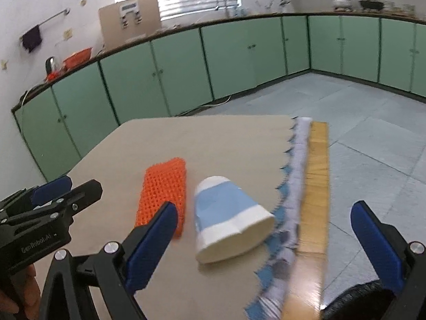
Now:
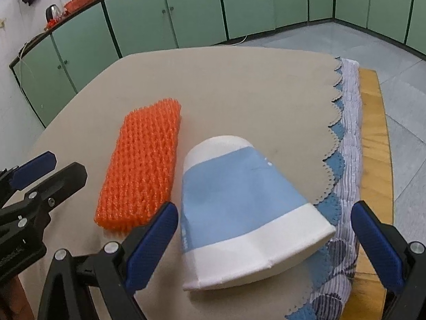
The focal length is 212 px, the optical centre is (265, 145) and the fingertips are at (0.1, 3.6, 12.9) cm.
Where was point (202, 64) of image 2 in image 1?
[195, 131]
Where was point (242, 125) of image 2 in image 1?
[225, 170]
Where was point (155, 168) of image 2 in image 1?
[174, 199]
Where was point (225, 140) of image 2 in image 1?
[215, 178]
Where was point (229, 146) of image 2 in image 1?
[218, 181]
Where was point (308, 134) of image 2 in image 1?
[267, 174]
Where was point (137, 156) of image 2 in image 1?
[161, 193]
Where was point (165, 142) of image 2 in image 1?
[179, 184]
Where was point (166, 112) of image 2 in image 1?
[177, 166]
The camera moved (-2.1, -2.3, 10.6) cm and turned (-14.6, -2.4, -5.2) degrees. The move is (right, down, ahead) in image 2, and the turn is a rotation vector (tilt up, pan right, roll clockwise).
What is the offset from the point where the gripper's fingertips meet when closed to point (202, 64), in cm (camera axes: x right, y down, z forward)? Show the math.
Match in image 1: (195, 131)
Lens distortion: too large to triangulate
Depth ≈ 29.2 cm
Right of the camera ≈ -9.5 cm
Down from the camera ≈ -12.1 cm
Offset = (right, down, depth) − fingertips = (-9.5, -12.1, 29.2) − (0.1, 3.6, 12.9) = (-9.6, -15.7, 16.3) cm
Between the fingers? no
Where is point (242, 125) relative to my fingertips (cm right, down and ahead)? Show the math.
Match in image 1: (225, 170)
Lens distortion: too large to triangulate
Depth ≈ 19.1 cm
Right of the camera = (x − centre x) × depth ÷ focal length = (242 − 265) × 19.1 ÷ 212 = -2.1 cm
Down from the camera = (y − centre y) × depth ÷ focal length = (125 − 145) × 19.1 ÷ 212 = -1.8 cm
Offset = (right, down, depth) − fingertips = (-2.1, -1.8, 19.1) − (0.1, 3.6, 12.9) = (-2.2, -5.4, 6.2) cm
Between the fingers? no
